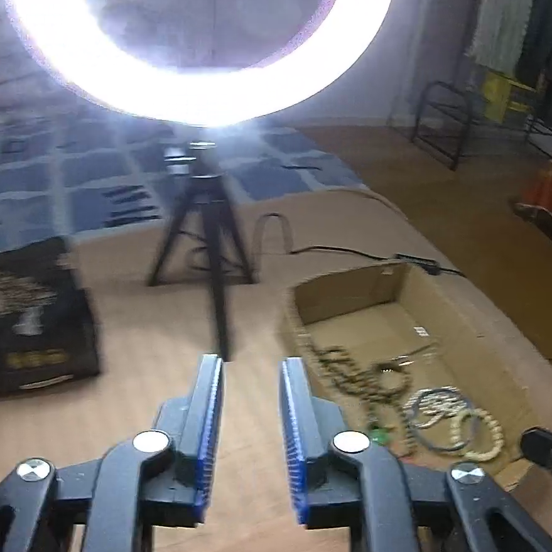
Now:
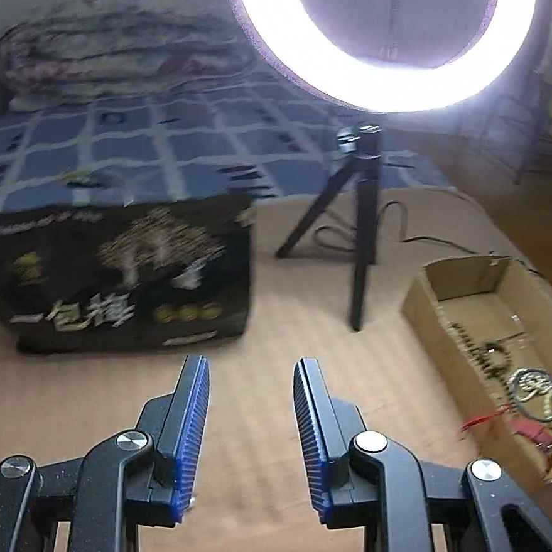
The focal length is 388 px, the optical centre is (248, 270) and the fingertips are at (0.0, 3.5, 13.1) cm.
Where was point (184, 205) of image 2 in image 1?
[7, 255]
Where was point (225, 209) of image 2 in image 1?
[42, 257]
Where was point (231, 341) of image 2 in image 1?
[90, 381]
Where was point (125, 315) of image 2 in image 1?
out of view
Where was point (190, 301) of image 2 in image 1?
[34, 347]
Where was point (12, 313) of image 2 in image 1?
out of view
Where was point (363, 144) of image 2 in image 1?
[199, 162]
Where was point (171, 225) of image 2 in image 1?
out of view
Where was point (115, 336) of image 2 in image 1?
out of view
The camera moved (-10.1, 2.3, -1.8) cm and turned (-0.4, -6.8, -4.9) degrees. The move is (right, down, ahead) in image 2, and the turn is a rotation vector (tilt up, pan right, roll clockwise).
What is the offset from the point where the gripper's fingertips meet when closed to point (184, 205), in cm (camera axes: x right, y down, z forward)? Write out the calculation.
Match in image 1: (7, 255)
Lens distortion: too large to triangulate
Depth by eye ≈ 28.1 cm
Right of the camera ≈ -4.7 cm
Down from the camera ≈ -4.9 cm
From the fingertips = (right, down, depth) - fingertips = (-4.7, -4.9, 28.1) - (0.0, 3.5, 13.1) = (-4.7, -8.4, 15.0) cm
Would the fingertips close on that exact spot? no
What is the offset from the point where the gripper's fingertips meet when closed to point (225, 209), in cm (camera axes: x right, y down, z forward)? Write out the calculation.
Match in image 1: (42, 257)
Lens distortion: too large to triangulate
Depth by eye ≈ 29.5 cm
Right of the camera = (x - centre x) · depth / focal length = (225 - 248) · 29.5 / 388 = -1.7 cm
Down from the camera = (y - centre y) · depth / focal length = (209 - 270) · 29.5 / 388 = -4.6 cm
From the fingertips = (right, down, depth) - fingertips = (-1.7, -4.6, 29.5) - (0.0, 3.5, 13.1) = (-1.7, -8.1, 16.4) cm
Would the fingertips close on that exact spot? no
